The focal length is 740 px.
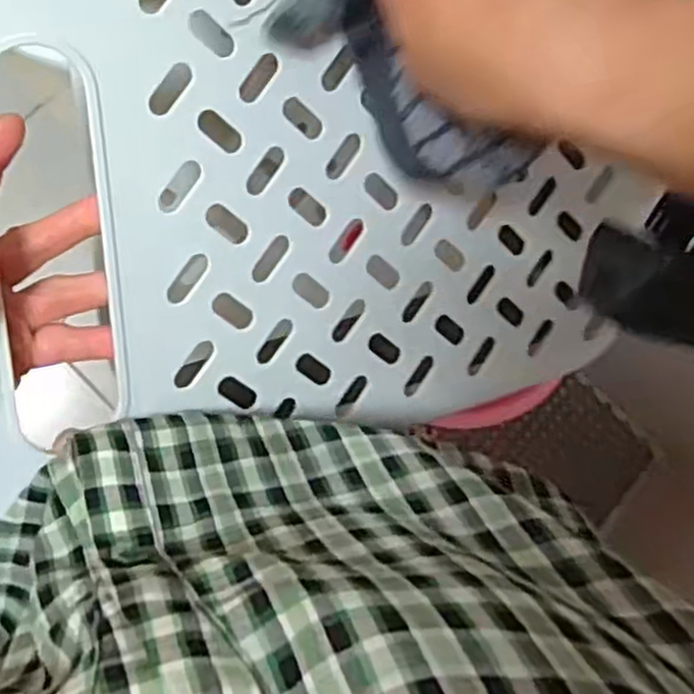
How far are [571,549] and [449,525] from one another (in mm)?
36

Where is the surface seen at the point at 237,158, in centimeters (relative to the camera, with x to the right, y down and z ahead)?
(-4.5, -7.8, 29.3)

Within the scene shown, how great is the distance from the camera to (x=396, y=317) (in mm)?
375

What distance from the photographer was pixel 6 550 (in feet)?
0.97

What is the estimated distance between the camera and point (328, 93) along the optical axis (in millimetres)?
304

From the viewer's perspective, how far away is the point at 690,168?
216mm

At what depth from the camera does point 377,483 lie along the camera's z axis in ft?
0.97

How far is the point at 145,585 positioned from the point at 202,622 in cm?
2.4

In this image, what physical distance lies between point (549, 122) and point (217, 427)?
17.0 cm

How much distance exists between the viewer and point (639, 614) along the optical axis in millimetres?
250

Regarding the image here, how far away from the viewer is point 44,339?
0.945ft

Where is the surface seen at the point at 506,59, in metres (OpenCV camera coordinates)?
(0.046, -0.084, 0.213)

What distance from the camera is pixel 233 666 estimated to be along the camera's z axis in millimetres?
205

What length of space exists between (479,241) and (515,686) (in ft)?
0.76

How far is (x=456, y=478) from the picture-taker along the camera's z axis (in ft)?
0.97

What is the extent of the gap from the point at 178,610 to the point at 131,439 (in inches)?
3.41

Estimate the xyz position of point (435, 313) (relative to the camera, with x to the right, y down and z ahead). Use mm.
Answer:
(40, -22, 389)
